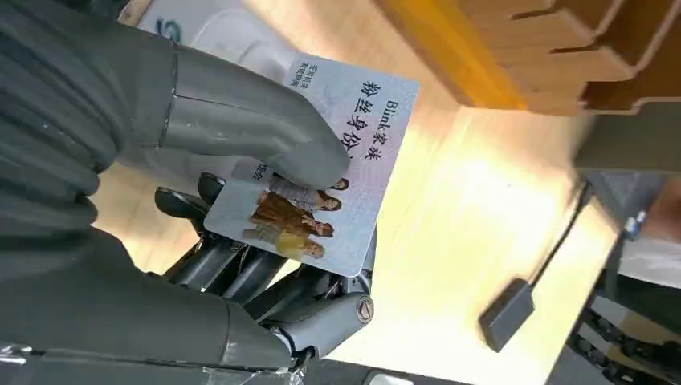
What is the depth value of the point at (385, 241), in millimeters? 278mm or so.
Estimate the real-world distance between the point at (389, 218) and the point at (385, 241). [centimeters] I get 1.9cm.
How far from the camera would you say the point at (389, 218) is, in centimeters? 27.5cm.
